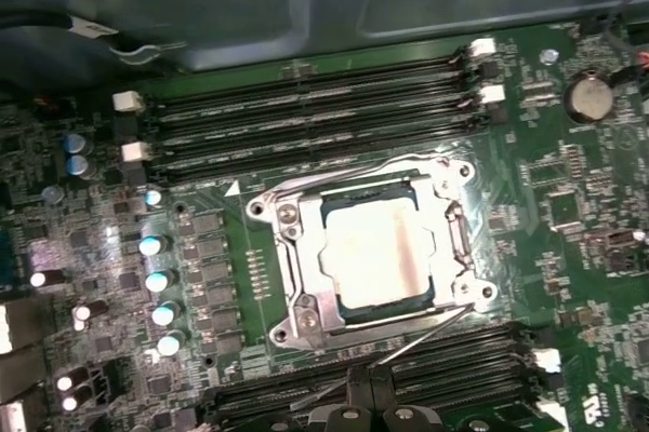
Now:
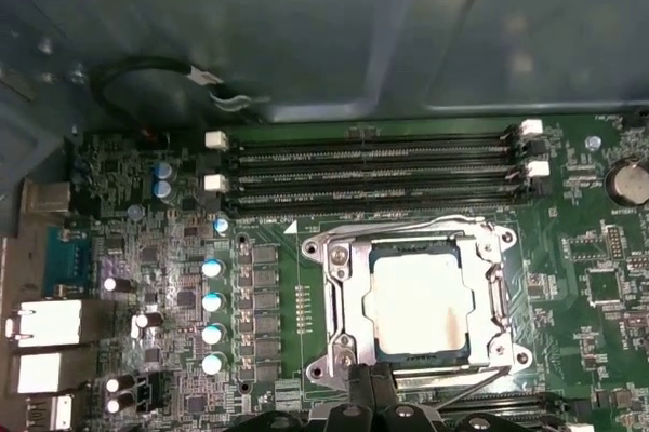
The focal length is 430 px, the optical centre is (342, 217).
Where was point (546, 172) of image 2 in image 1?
[501, 96]
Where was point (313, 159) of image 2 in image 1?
[245, 109]
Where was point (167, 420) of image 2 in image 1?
[132, 405]
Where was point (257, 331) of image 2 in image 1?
[212, 303]
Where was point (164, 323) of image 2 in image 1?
[111, 309]
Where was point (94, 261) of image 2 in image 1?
[17, 255]
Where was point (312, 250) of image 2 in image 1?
[258, 210]
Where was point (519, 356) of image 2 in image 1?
[484, 291]
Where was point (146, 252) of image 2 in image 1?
[74, 236]
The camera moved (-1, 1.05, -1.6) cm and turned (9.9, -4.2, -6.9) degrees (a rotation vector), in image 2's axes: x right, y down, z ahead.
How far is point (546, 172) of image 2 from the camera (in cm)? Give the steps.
Same point in image 1: (501, 96)
Lens distortion: small
Without the rotation = (501, 96) rotated by (-9.9, 4.2, 6.9) degrees = (542, 192)
Parallax in y = 192 − 172 = 20 px
Pixels from centre = 192 − 217 = -25 px
Depth = (focal length × move down − pixels from centre × move ahead) ÷ parallax = (430 × 1.05 − (-25) × (-1.6)) ÷ 20 = (451.5 − 40) ÷ 20 = 411.5 ÷ 20 = 20.6 cm
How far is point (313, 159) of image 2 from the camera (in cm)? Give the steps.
Same point in image 1: (245, 109)
Lens distortion: small
Without the rotation = (245, 109) rotated by (-9.9, 4.2, 6.9) degrees = (289, 178)
Parallax in x = 289 − 313 = -24 px
Pixels from centre = 289 − 342 = -53 px
Depth = (focal length × move right − pixels from centre × move ahead) ÷ parallax = (430 × (-1) − (-53) × (-1.6)) ÷ (-24) = (-430 − 84.8) ÷ (-24) = -514.8 ÷ (-24) = 21.4 cm
